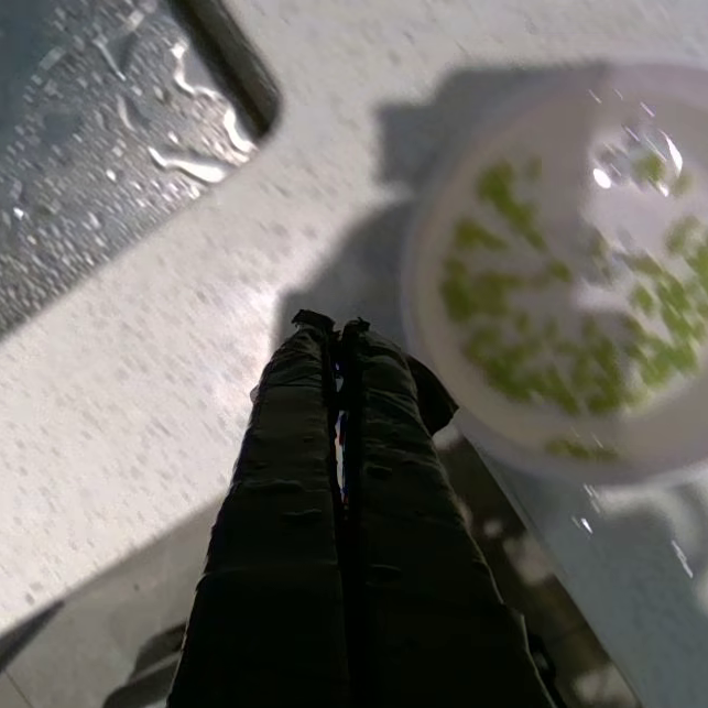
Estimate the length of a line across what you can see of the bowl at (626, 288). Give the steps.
Physical size ≈ 12.3 cm
Edges: (626, 64), (626, 483)
Size in pixels = 483 − 64 = 419 px
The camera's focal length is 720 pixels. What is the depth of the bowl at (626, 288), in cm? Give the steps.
Distance from the camera = focal length × physical size ÷ size in pixels = 720 × 12.3 ÷ 419 = 21.1 cm
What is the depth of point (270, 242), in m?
0.265
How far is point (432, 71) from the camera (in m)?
0.245
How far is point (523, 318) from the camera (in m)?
0.241
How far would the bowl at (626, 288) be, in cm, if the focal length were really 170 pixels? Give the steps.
Distance from the camera = focal length × physical size ÷ size in pixels = 170 × 12.3 ÷ 419 = 5.0 cm
